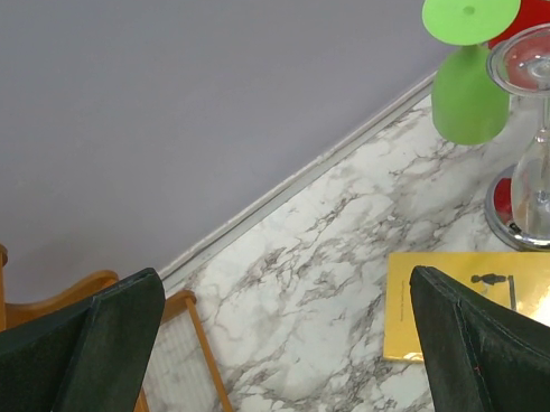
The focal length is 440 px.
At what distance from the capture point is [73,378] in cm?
9.3

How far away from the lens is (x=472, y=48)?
39.2 centimetres

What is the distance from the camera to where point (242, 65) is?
0.589 meters

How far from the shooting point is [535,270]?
20.81 inches

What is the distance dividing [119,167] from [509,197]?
53.0 cm

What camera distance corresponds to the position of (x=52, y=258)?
2.074 feet

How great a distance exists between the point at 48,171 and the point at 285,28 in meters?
0.346

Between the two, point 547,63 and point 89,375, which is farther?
point 547,63

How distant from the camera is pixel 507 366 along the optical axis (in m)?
0.076

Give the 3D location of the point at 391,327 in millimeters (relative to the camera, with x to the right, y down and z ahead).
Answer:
(152, 159, 558)

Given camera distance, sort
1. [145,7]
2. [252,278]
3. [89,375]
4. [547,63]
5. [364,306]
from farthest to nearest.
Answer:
[252,278] → [364,306] → [145,7] → [547,63] → [89,375]

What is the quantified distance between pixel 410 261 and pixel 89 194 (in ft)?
1.449

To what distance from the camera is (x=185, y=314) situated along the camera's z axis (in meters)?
0.692

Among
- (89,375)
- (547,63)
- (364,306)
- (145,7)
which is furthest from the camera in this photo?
(364,306)

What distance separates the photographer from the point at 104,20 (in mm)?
475

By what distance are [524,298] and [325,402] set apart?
284mm

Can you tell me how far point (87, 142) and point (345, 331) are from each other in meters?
0.410

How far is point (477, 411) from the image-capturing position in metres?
0.090

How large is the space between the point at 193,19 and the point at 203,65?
0.188 feet

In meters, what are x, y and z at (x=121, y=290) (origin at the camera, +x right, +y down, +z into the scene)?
(-0.041, 0.023, 0.120)

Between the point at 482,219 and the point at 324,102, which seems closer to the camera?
the point at 482,219

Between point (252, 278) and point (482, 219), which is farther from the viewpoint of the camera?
point (252, 278)

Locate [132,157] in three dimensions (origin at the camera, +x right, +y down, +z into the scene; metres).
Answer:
(-0.186, -0.064, 0.594)
